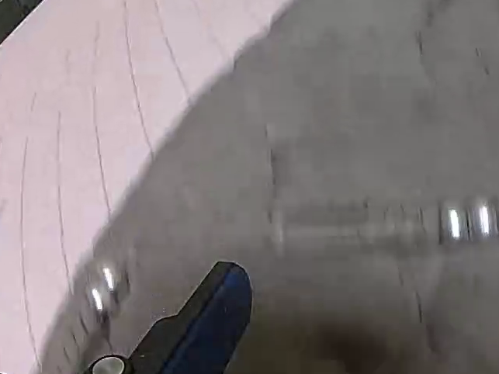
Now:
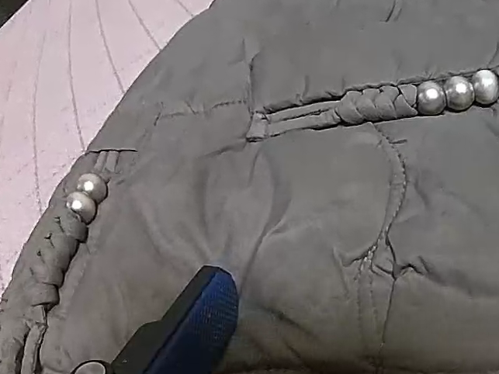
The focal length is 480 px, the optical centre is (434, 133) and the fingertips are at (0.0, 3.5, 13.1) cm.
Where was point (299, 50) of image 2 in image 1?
[324, 150]
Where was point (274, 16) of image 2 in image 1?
[300, 95]
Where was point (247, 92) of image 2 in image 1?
[269, 193]
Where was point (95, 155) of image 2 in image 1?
[116, 239]
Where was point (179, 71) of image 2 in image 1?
[201, 153]
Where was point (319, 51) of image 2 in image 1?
[344, 152]
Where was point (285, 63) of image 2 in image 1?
[310, 166]
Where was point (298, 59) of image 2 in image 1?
[322, 162]
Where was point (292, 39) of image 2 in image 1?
[317, 131]
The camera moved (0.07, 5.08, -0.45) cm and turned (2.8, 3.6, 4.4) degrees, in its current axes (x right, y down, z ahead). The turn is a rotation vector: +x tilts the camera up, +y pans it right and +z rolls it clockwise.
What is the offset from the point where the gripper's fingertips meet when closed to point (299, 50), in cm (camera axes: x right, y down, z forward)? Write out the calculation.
In image 1: (324, 150)
Lens distortion: small
Without the rotation = (324, 150) rotated by (-2.8, -3.6, -4.4) degrees = (294, 184)
Parallax in y = 184 - 50 = 134 px
Pixels from centre = 184 - 133 = 51 px
Depth = (focal length * move down - pixels from centre * move ahead) / parallax = (480 * 5.08 - 51 * (-0.45)) / 134 = (2438.4 - (-22.95)) / 134 = 2461.35 / 134 = 18.4 cm
Right of the camera ~ -5.4 cm
Down from the camera ~ -3.3 cm
Offset = (right, down, depth) - fingertips = (-5.4, -3.3, 18.4) - (0.0, 3.5, 13.1) = (-5.4, -6.8, 5.3) cm
Would the fingertips close on that exact spot? no
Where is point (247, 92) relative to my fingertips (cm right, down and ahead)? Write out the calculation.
In image 1: (269, 193)
Lens distortion: significant, but it mostly cancels in the depth
Without the rotation = (269, 193) rotated by (-2.8, -3.6, -4.4) degrees = (239, 233)
Parallax in y = 233 - 92 = 141 px
Pixels from centre = 233 - 133 = 100 px
Depth = (focal length * move down - pixels from centre * move ahead) / parallax = (480 * 5.08 - 100 * (-0.45)) / 141 = (2438.4 - (-45)) / 141 = 2483.4 / 141 = 17.6 cm
Right of the camera ~ -7.3 cm
Down from the camera ~ -1.6 cm
Offset = (right, down, depth) - fingertips = (-7.3, -1.6, 17.6) - (0.0, 3.5, 13.1) = (-7.3, -5.1, 4.5) cm
Would the fingertips close on that exact spot? no
